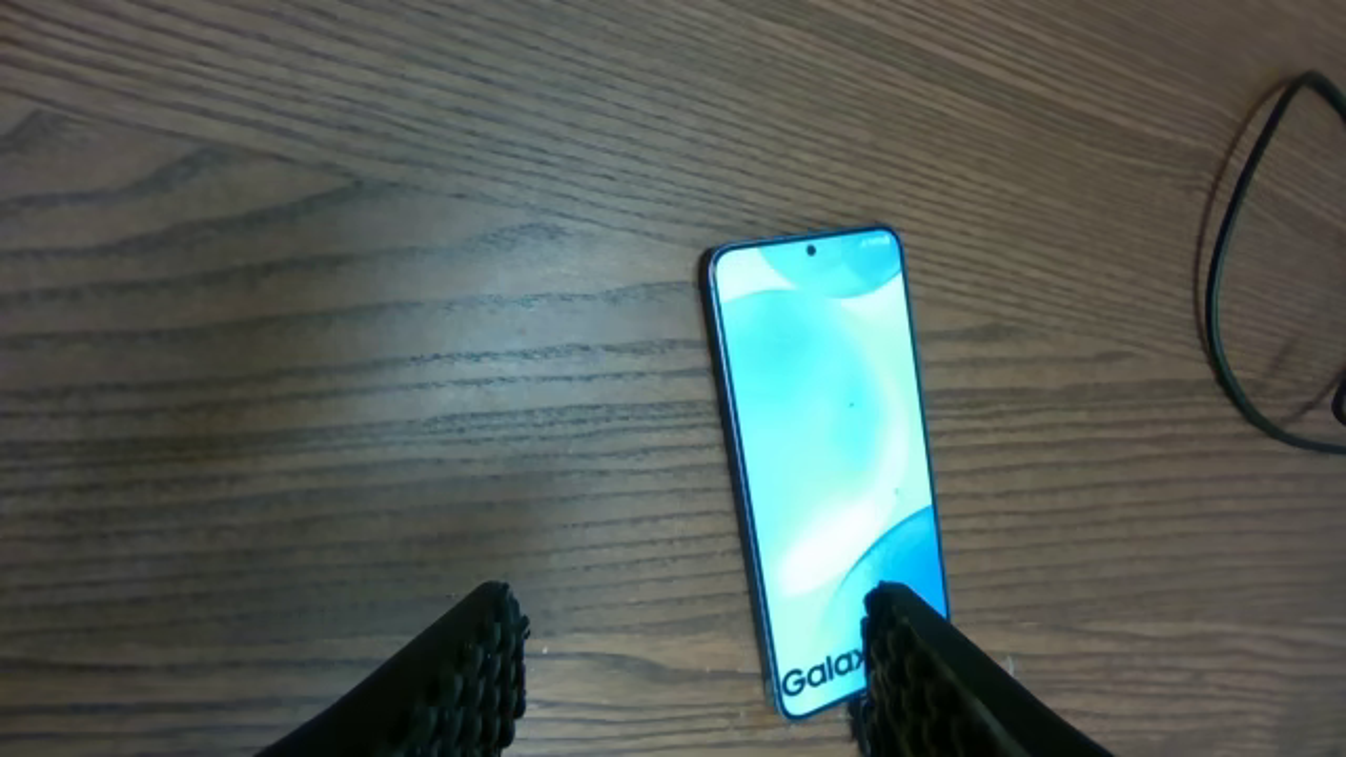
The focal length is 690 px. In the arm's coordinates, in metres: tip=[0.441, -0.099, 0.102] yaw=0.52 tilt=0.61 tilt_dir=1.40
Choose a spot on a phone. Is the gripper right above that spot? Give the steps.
Phone: pixel (810, 329)
Going straight down, the gripper lands at: (513, 495)
Error right in the picture: about 0.094 m
Error up in the picture: about 0.051 m
Picture right, in the arm's axes = (cos(yaw), sin(yaw)) = (cos(0.52), sin(0.52)) = (0.868, 0.497)
Picture up, in the arm's axes = (-sin(yaw), cos(yaw)) = (-0.497, 0.868)
Move = error right * picture right + error up * picture up = 0.094 * (0.868, 0.497) + 0.051 * (-0.497, 0.868) = (0.056, 0.091) m
Target = tip + move = (0.441, -0.099) + (0.056, 0.091) = (0.497, -0.008) m
Length of the move = sqrt(0.056^2 + 0.091^2) = 0.107 m
Lined up (within 0.02 m)? 0.107 >= 0.02, so no
